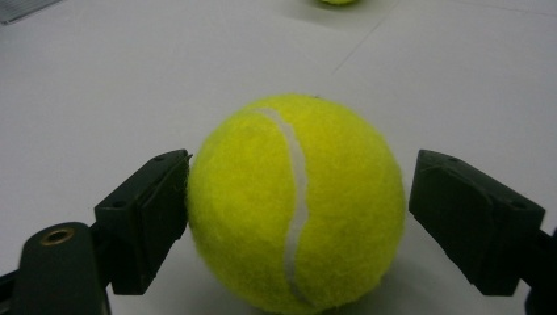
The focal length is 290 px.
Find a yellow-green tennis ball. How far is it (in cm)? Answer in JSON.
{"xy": [296, 194], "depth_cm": 5.8}
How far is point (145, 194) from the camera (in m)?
0.067
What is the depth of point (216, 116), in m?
0.172
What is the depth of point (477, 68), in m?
0.178
